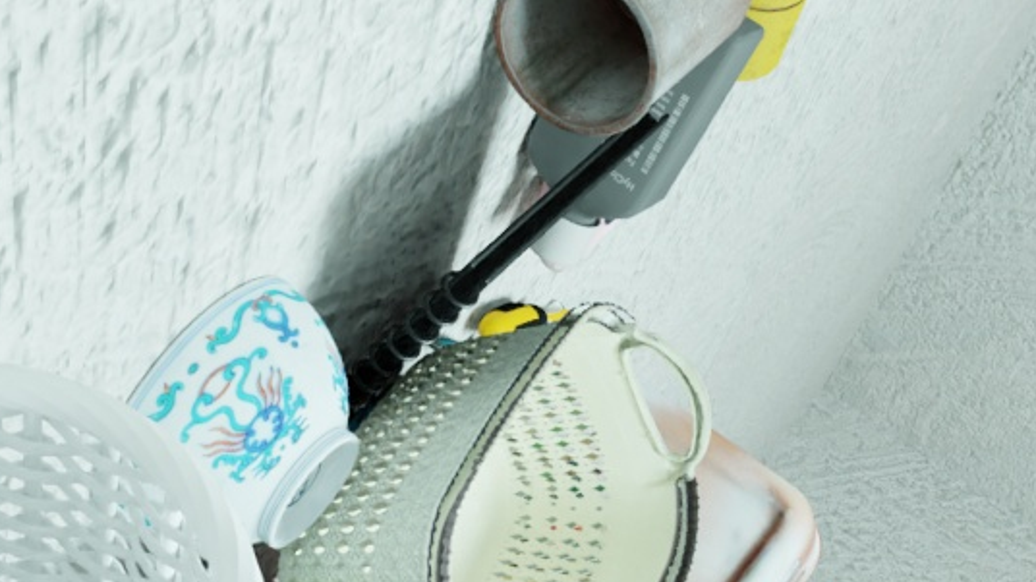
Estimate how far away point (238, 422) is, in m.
0.80
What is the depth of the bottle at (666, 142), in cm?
100.0
